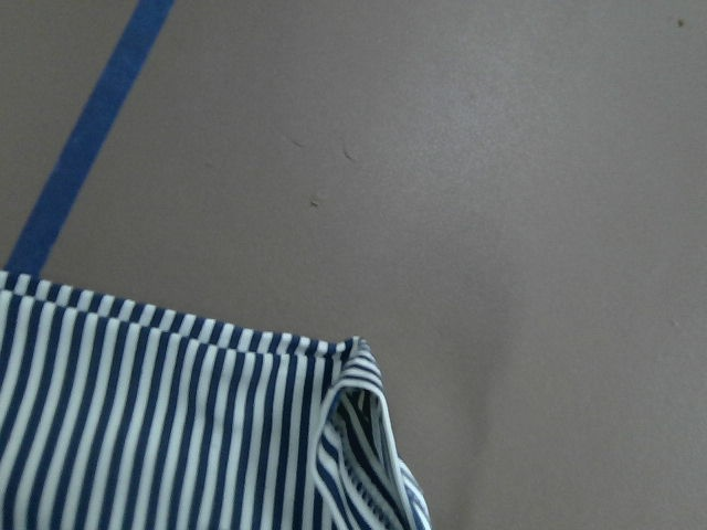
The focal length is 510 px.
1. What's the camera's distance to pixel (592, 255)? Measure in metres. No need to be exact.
Maybe 0.20 metres.
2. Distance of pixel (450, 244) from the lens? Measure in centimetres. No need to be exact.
Its depth is about 19 centimetres.
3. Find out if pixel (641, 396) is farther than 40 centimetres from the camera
No
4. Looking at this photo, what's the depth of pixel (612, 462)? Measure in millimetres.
Close to 195 millimetres.
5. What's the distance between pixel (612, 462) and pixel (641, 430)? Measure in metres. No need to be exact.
They're about 0.02 metres apart.
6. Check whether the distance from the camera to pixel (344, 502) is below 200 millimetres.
Yes
